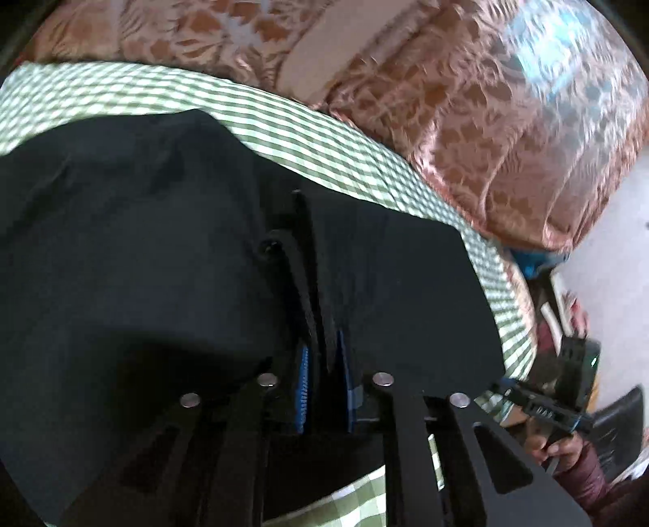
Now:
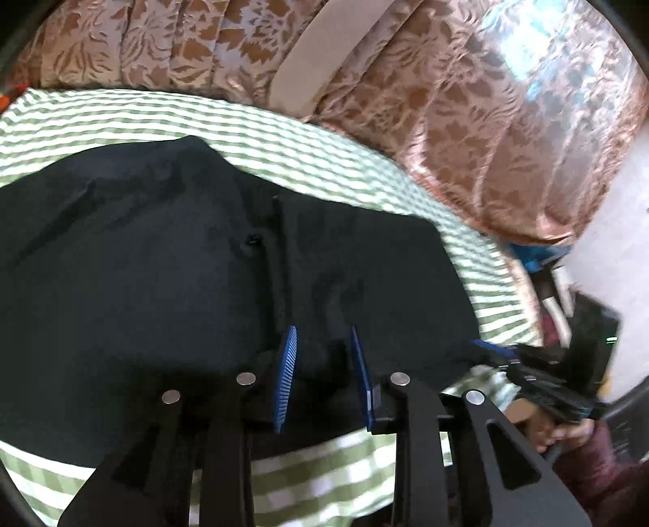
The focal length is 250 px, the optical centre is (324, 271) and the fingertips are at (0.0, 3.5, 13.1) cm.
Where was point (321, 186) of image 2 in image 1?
[335, 178]
